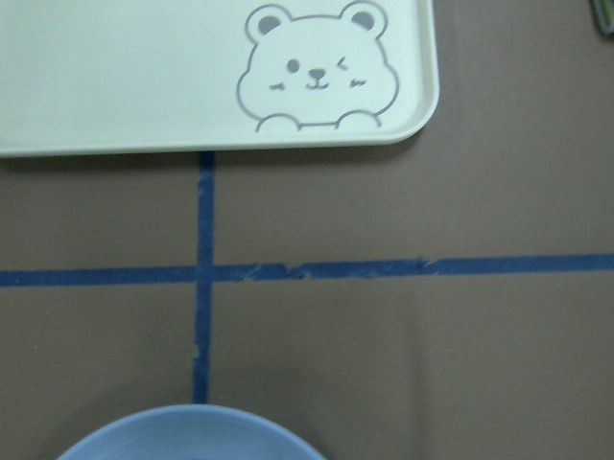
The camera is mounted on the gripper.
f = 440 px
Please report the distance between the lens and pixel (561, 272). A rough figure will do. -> 260 millimeters
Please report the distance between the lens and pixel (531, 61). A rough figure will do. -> 283 millimeters
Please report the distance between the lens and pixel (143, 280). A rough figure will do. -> 264 millimeters
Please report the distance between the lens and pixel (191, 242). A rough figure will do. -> 268 millimeters
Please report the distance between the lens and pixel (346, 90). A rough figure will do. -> 281 millimeters
